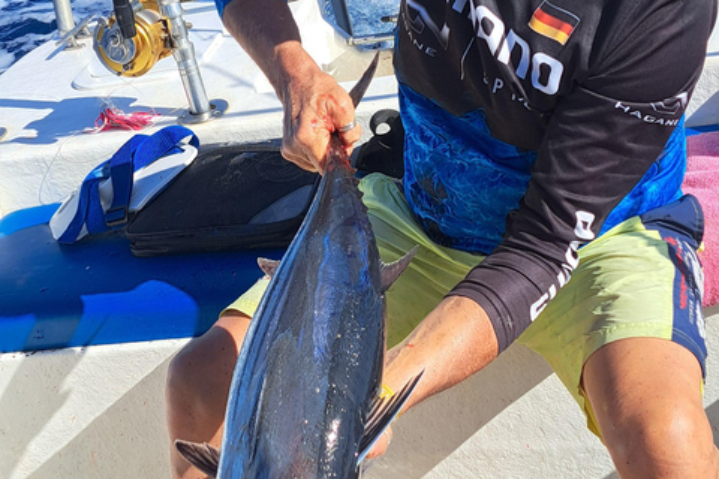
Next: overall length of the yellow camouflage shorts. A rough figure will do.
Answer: About 550 millimetres, I think.
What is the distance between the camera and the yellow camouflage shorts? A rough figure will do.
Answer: Looks like 1199 millimetres.
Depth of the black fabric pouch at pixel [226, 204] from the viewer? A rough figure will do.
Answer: The depth is 1513 millimetres.
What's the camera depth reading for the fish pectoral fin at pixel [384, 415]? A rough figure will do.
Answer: Depth: 927 millimetres.
